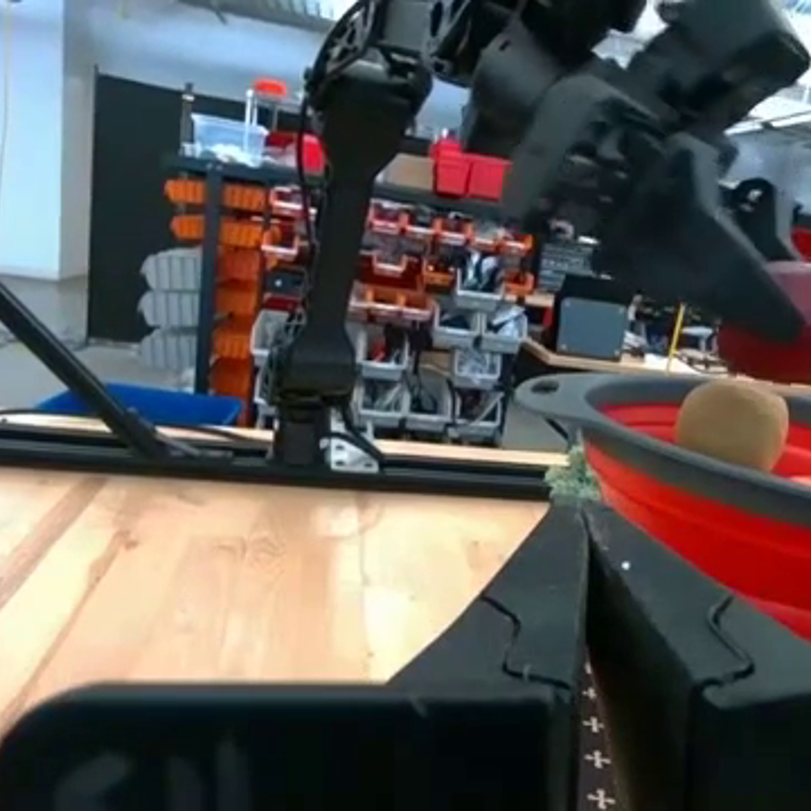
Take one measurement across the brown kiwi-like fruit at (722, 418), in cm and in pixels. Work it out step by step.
Actual span ≈ 4.6 cm
Opposite edges: (681, 408), (784, 434)
Span in pixels = √((784 − 681)² + (434 − 408)²) = 106 px
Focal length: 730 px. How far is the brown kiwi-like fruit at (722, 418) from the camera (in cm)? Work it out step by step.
Distance from the camera = focal length × actual span / span in pixels = 730 × 4.6 / 106 = 31.7 cm
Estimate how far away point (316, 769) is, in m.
0.04
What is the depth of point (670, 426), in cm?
40.1
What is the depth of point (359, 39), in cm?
54.5
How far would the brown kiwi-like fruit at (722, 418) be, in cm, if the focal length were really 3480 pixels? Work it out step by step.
Distance from the camera = focal length × actual span / span in pixels = 3480 × 4.6 / 106 = 151.0 cm
